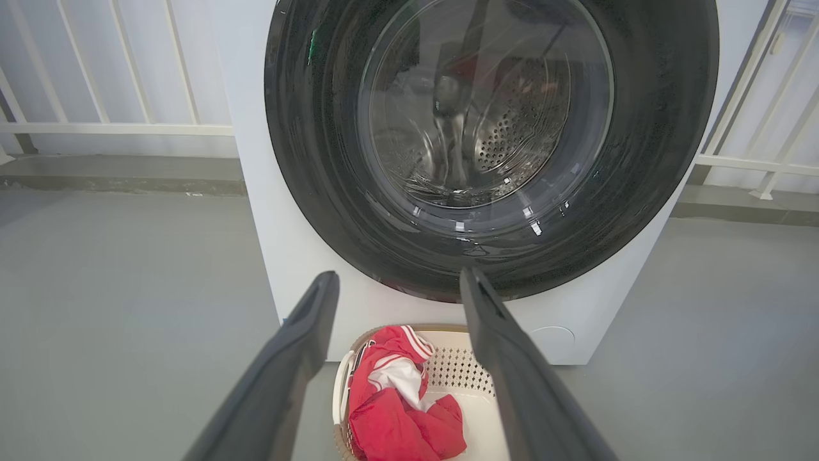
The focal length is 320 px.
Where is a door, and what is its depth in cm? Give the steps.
Location: (320, 159)
Edges: (274, 151), (694, 151)
Size in the image = 694 - 274 = 420 px
Actual size ~ 45.2 cm
Depth = focal length * actual size / size in the image = 320 * 45.2 / 420 = 34.4 cm
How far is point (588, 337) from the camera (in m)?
0.55
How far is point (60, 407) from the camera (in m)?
0.49
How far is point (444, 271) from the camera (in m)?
0.43
